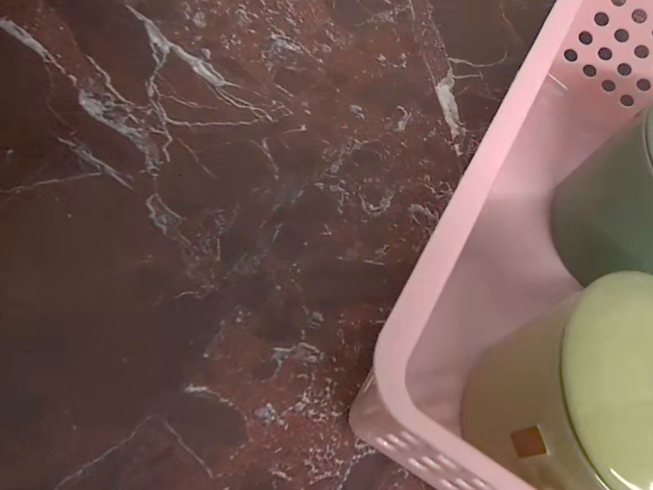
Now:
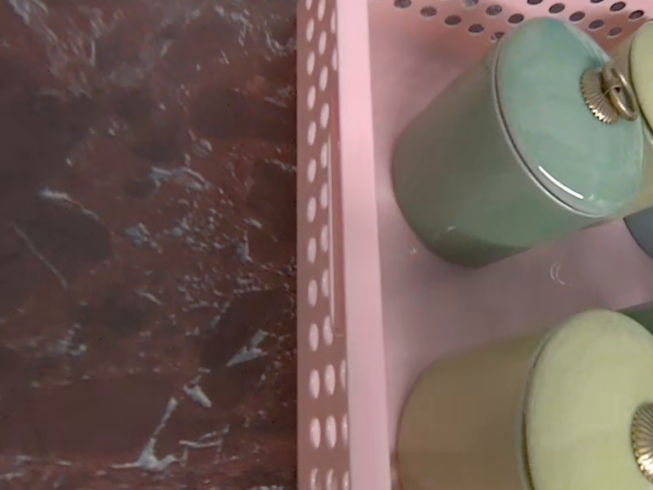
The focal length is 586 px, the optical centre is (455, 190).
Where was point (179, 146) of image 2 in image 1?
[295, 323]
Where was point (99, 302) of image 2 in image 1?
[239, 486]
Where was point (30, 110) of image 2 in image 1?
[172, 313]
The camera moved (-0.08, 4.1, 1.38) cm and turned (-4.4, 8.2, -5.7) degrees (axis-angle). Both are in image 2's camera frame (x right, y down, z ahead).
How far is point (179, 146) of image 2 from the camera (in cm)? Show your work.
In image 1: (295, 323)
Lens distortion: small, but non-square pixels can throw off triangulation
Depth ≈ 22.6 cm
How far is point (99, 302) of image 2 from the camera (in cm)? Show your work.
In image 1: (239, 486)
Lens distortion: small, but non-square pixels can throw off triangulation
Depth ≈ 19.5 cm
